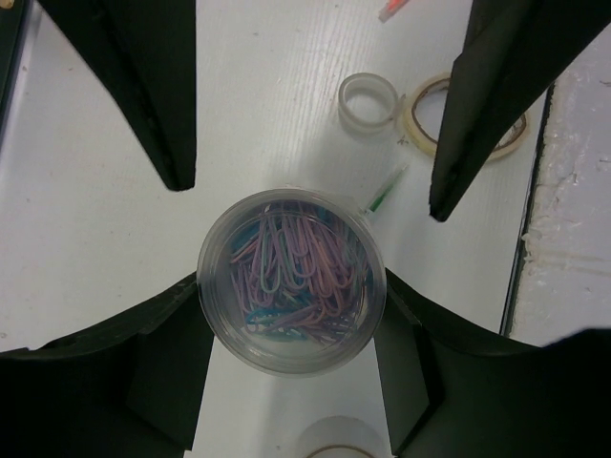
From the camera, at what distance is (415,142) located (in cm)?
32.8

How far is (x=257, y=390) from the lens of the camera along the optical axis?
13.22 inches

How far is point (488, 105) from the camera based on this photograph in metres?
0.086

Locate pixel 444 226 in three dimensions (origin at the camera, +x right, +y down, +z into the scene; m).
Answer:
(0.120, -0.007, 0.328)

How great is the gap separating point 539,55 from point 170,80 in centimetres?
9.6

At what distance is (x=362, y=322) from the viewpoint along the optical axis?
114 mm

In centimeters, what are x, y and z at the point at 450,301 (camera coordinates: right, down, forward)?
(12.5, 5.9, 32.7)

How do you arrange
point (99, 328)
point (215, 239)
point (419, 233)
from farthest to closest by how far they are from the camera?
point (419, 233) > point (215, 239) > point (99, 328)

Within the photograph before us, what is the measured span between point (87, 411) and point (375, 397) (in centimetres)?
30.6

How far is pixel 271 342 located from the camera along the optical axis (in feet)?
0.392

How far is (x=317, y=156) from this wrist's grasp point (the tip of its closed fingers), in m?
0.206

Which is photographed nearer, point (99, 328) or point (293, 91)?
point (99, 328)

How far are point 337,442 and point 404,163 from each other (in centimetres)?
23.8

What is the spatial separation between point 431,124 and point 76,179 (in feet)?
1.089

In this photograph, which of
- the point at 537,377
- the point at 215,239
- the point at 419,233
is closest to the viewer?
the point at 537,377

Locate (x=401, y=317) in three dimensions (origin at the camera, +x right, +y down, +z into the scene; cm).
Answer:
(2.4, 2.2, 9.7)

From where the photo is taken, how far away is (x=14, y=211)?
0.354 meters

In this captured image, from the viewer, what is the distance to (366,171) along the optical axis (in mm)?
333

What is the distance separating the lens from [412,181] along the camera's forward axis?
1.083 ft

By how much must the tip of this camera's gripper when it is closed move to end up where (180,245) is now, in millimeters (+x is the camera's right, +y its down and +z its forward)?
(-111, -6, 193)

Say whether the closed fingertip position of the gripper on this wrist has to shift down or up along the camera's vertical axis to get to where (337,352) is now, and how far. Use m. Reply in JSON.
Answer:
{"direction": "down", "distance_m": 0.020}

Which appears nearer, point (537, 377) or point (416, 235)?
point (537, 377)

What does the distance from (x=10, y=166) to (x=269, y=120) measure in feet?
0.838

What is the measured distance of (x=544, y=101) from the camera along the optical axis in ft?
1.064

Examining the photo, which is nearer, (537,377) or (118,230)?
(537,377)

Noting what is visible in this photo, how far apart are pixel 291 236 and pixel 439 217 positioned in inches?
1.91

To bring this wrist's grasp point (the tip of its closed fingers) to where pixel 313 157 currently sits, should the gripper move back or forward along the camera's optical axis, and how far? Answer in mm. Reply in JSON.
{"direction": "forward", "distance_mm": 186}
